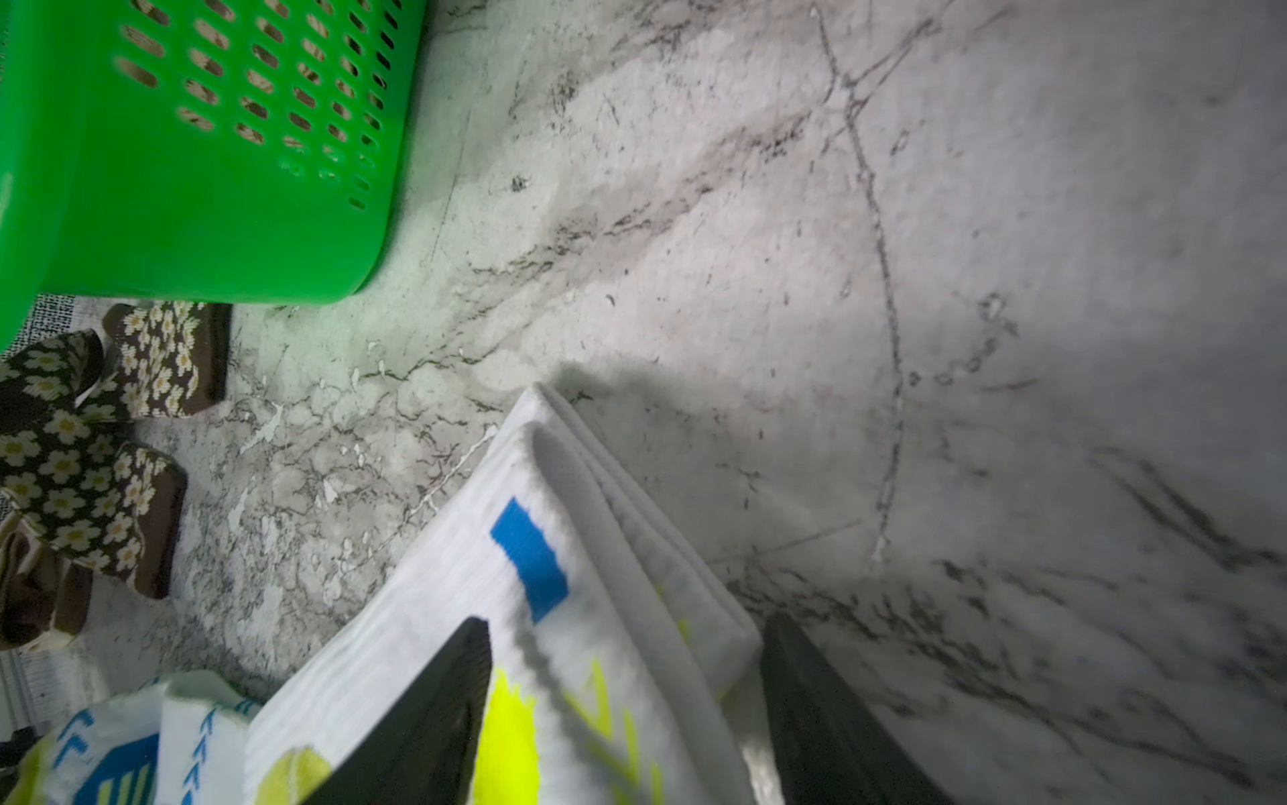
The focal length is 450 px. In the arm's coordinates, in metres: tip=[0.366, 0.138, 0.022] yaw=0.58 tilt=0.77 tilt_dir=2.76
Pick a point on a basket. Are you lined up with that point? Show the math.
Basket: at (203, 124)
Spot straight below the gripper: (629, 647)
Gap right in the picture: about -0.111 m
Gap up in the picture: about 0.122 m
Picture right, in the arm's axes = (cos(yaw), sin(yaw)) = (cos(0.58), sin(0.58)) = (0.836, 0.548)
Picture up, in the arm's axes = (-sin(yaw), cos(yaw)) = (-0.548, 0.836)
Move = gap right * picture right + gap up * picture up = -0.111 * (0.836, 0.548) + 0.122 * (-0.548, 0.836) = (-0.160, 0.041) m
Goal = tip + move = (0.366, 0.138) + (-0.160, 0.041) = (0.206, 0.179) m
Distance to move = sqrt((-0.160)^2 + 0.041^2) = 0.165 m
Lined up (within 0.02 m)? 0.165 >= 0.02, so no
